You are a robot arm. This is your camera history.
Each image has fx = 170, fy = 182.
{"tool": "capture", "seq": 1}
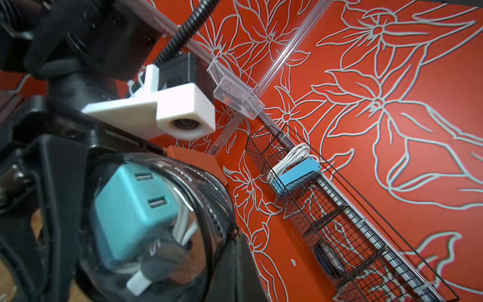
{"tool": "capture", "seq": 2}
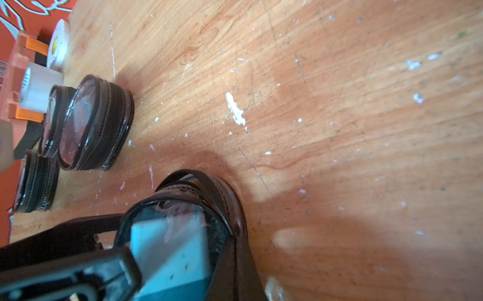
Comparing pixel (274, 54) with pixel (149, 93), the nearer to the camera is pixel (274, 54).
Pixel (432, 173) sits 6.6cm from the camera.
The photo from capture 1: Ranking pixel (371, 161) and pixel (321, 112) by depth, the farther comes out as pixel (321, 112).
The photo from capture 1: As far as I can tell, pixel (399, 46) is 50.9cm from the camera.
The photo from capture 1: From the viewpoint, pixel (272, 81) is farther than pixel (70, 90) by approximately 69.8cm.
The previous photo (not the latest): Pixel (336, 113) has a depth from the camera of 59.5cm.
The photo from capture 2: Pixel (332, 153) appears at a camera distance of 8.5cm.
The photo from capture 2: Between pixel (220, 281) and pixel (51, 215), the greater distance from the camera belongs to pixel (51, 215).
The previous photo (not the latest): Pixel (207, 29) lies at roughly 61.6cm from the camera.
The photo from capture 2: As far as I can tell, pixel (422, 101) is 7.0cm from the camera.
